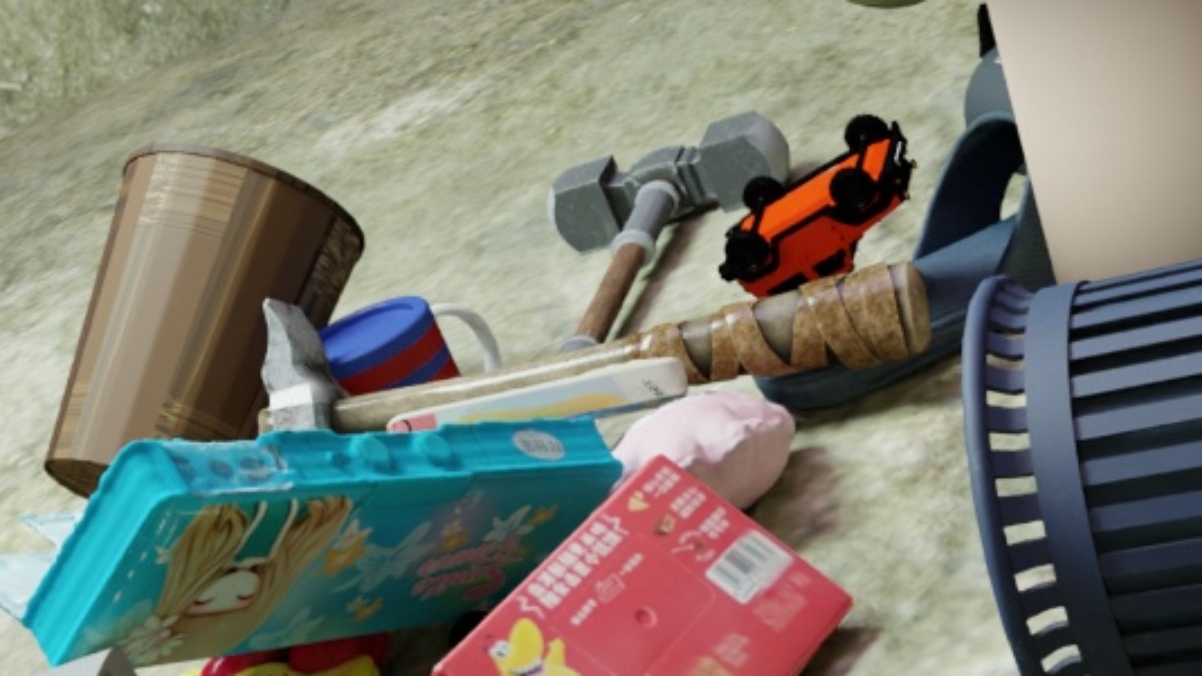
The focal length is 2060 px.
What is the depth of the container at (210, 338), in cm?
106.0
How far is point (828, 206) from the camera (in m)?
0.88
